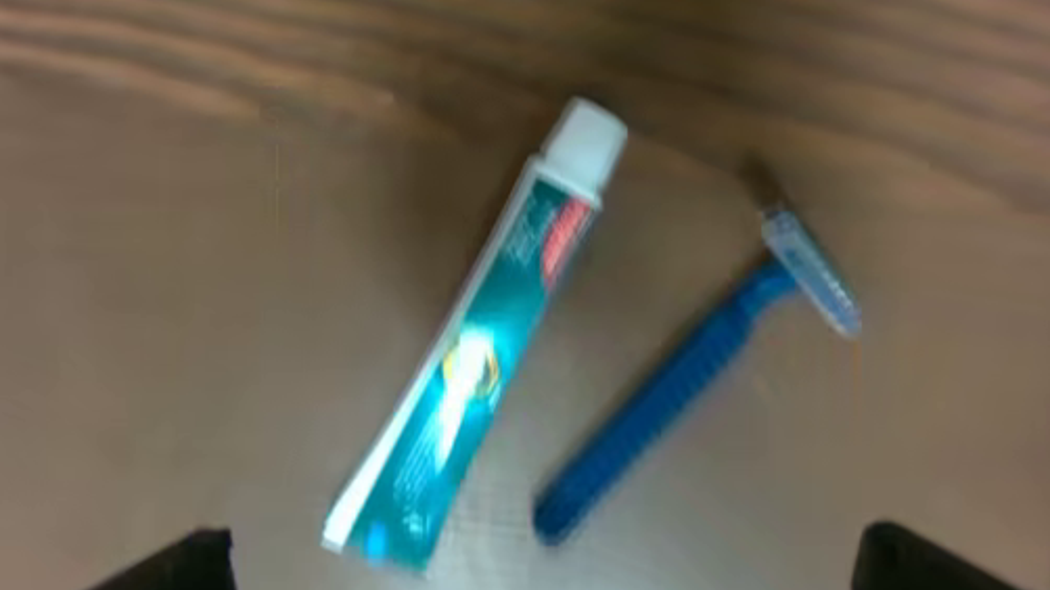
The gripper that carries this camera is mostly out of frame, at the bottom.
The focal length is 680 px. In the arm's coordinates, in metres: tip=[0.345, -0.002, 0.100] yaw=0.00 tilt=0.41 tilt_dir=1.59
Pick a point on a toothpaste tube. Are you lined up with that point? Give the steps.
Toothpaste tube: at (390, 509)
Going straight down, the gripper lands at: (531, 416)
Gap right in the picture ≈ -0.041 m
Gap up in the picture ≈ -0.027 m
Picture right, in the arm's axes = (cos(yaw), sin(yaw)) = (cos(0.00), sin(0.00)) = (1.000, 0.000)
Picture up, in the arm's axes = (-sin(yaw), cos(yaw)) = (0.000, 1.000)
Move = gap right × picture right + gap up × picture up = -0.041 × (1.000, 0.000) + (-0.027) × (0.000, 1.000) = (-0.041, -0.027) m
Target = tip + move = (0.345, -0.002) + (-0.041, -0.027) = (0.304, -0.029) m
Distance to move = √((-0.041)² + (-0.027)²) = 0.049 m
Lined up (within 0.02 m)? 0.049 ≥ 0.02, so no
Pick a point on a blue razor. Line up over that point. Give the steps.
Blue razor: at (800, 268)
Going straight down, the gripper lands at: (531, 416)
Gap right in the picture ≈ 0.079 m
Gap up in the picture ≈ 0.045 m
Picture right, in the arm's axes = (cos(yaw), sin(yaw)) = (cos(0.00), sin(0.00)) = (1.000, 0.000)
Picture up, in the arm's axes = (-sin(yaw), cos(yaw)) = (0.000, 1.000)
Move = gap right × picture right + gap up × picture up = 0.079 × (1.000, 0.000) + 0.045 × (0.000, 1.000) = (0.079, 0.045) m
Target = tip + move = (0.345, -0.002) + (0.079, 0.045) = (0.424, 0.043) m
Distance to move = √(0.079² + 0.045²) = 0.091 m
Lined up already (within 0.02 m)? 0.091 ≥ 0.02, so no
